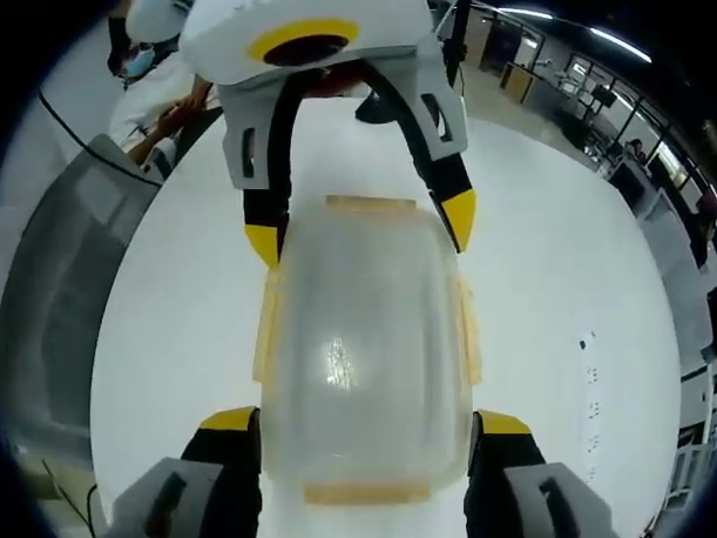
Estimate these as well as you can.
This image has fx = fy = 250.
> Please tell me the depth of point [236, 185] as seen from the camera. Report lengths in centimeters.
11.7 cm
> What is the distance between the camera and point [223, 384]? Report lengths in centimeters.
16.6 cm
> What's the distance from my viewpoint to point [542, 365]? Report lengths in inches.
7.1 in
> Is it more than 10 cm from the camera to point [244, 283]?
yes
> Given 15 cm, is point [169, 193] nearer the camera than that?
no
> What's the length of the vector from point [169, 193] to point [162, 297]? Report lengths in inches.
7.3 in
